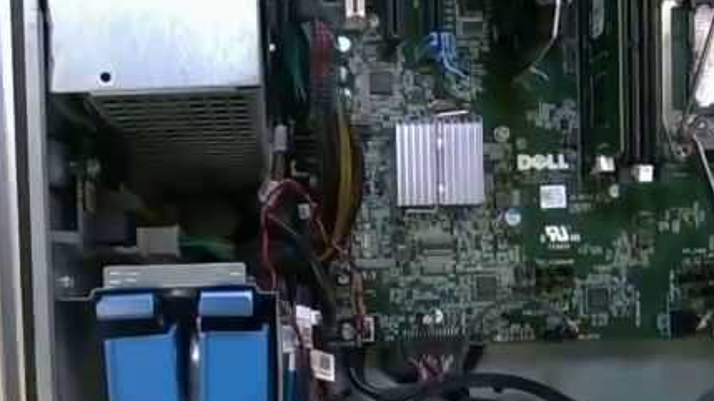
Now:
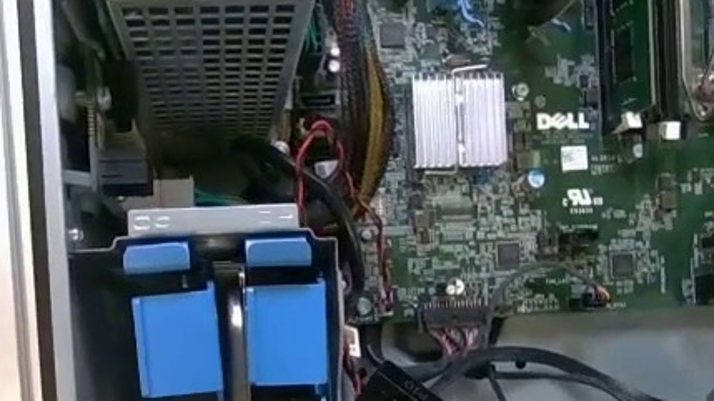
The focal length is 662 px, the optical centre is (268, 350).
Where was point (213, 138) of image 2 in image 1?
[210, 181]
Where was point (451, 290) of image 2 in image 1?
[429, 319]
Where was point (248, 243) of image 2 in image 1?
[203, 296]
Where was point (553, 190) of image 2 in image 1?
[531, 227]
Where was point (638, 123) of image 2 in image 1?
[611, 167]
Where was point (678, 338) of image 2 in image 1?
[657, 368]
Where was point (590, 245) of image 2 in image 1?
[565, 279]
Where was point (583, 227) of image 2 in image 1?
[559, 262]
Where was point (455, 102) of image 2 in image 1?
[436, 145]
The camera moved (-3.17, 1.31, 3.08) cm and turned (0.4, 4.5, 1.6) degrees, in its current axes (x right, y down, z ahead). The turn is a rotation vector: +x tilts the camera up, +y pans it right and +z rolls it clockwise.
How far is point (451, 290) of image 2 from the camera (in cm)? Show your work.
Match in image 1: (429, 319)
Lens distortion: small
With the camera's turn undone = (429, 319) rotated by (-0.4, -4.5, -1.6) degrees = (374, 320)
Parallax in x = 374 - 451 = -77 px
Pixels from centre = 374 - 268 = 106 px
Depth = (focal length * move right - pixels from centre * move ahead) / parallax = (662 * (-3.17) - 106 * 3.08) / (-77) = (-2098.54 - 326.48) / (-77) = -2425.02 / (-77) = 31.5 cm
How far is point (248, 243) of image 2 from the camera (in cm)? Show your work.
Match in image 1: (203, 296)
Lens distortion: small
With the camera's turn undone = (203, 296) rotated by (-0.4, -4.5, -1.6) degrees = (149, 303)
Parallax in x = 149 - 248 = -99 px
Pixels from centre = 149 - 268 = -119 px
Depth = (focal length * move right - pixels from centre * move ahead) / parallax = (662 * (-3.17) - (-119) * 3.08) / (-99) = (-2098.54 - (-366.52)) / (-99) = -1732.02 / (-99) = 17.5 cm
